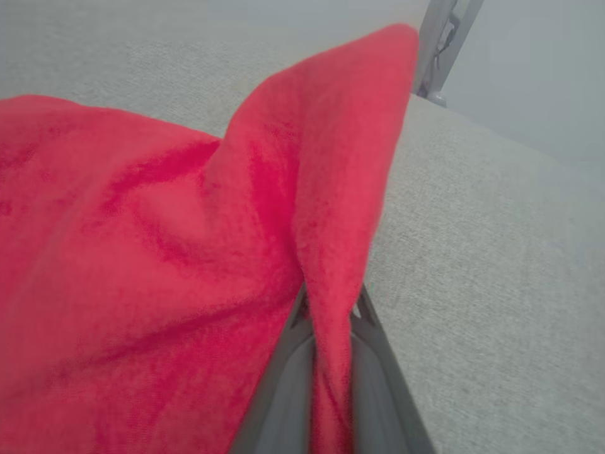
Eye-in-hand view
- Euclidean the surface at <402, 331>–the surface at <604, 285>: 146 mm
- depth at the surface at <402, 331>: 139 mm
- the surface at <554, 371> depth (from camera): 137 mm
- distance from camera to the surface at <117, 31>: 268 mm
- the surface at <554, 371>–the surface at <517, 63> distance: 488 mm
